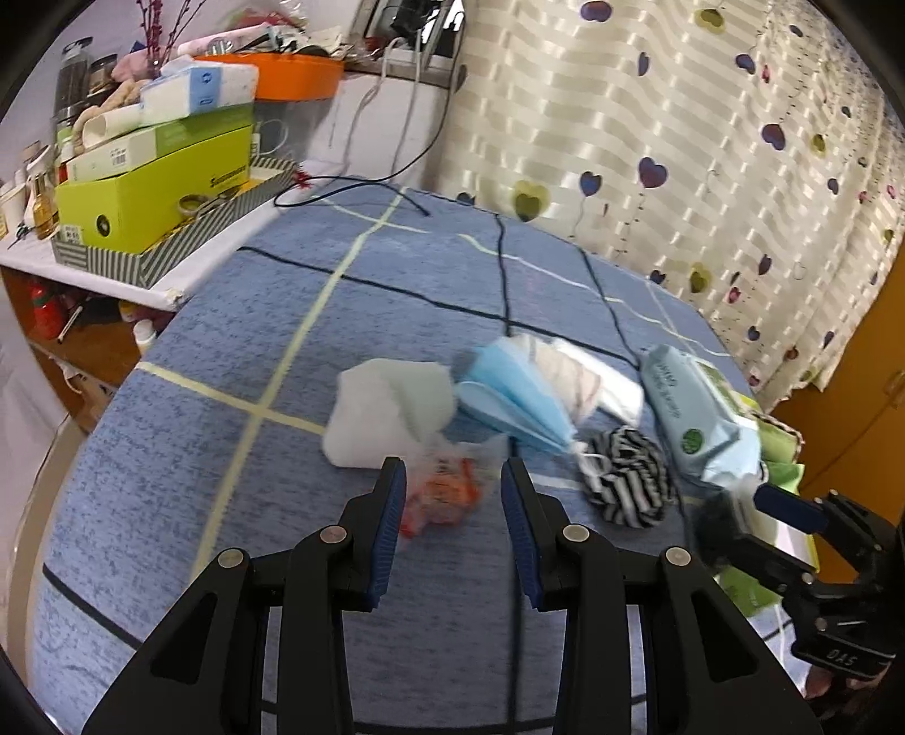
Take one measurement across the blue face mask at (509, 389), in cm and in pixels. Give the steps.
Actual span ≈ 8.1 cm
Endpoints: (471, 366), (575, 429)
Apparent span = √((575 - 471)² + (429 - 366)²) = 122 px
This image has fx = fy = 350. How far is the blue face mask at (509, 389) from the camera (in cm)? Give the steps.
Depth = focal length × actual span / apparent span = 350 × 8.1 / 122 = 23.2 cm
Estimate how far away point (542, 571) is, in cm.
6.9
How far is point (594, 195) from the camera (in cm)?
52.5
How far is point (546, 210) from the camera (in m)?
0.543
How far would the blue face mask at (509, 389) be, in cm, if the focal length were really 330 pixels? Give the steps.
Depth = focal length × actual span / apparent span = 330 × 8.1 / 122 = 21.9 cm
